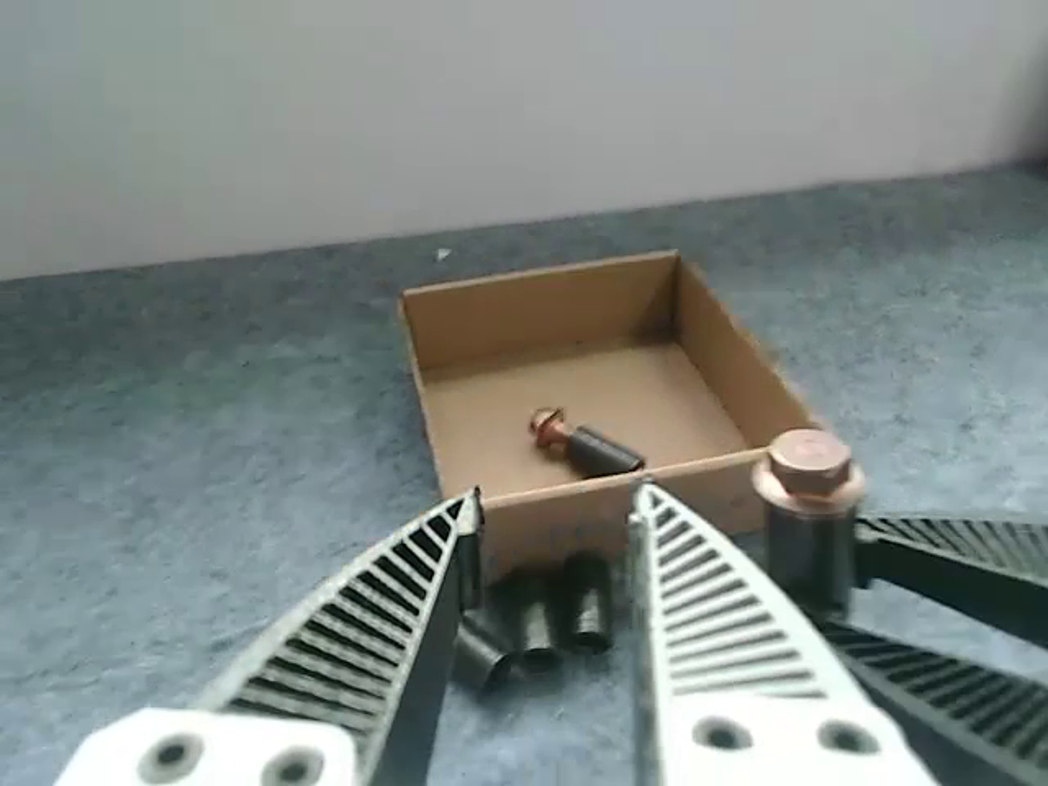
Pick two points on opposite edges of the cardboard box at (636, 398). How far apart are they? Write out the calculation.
Real size ≈ 16.5 cm
Opposite edges: (429, 438), (775, 372)
Apparent size = √((775 - 429)² + (438 - 372)²) = 352 px
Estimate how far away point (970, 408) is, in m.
0.38
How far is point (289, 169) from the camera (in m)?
0.47
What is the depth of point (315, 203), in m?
0.49
